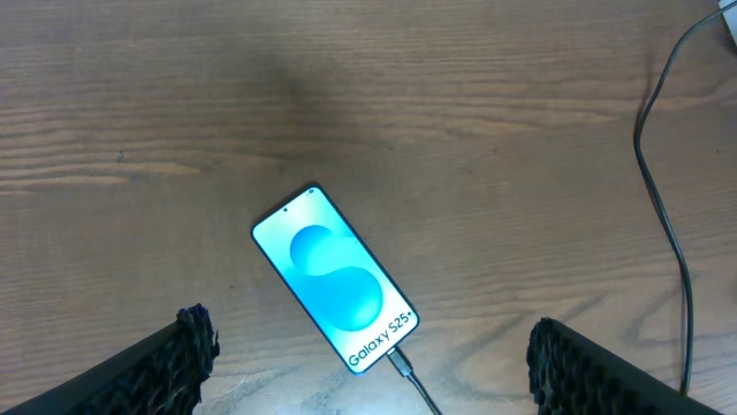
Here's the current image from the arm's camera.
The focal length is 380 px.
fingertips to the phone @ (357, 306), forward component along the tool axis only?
180 millimeters
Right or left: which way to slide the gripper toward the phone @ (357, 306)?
Left
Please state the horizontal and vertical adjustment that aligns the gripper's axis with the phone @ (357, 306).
Left 12 millimeters; down 144 millimeters
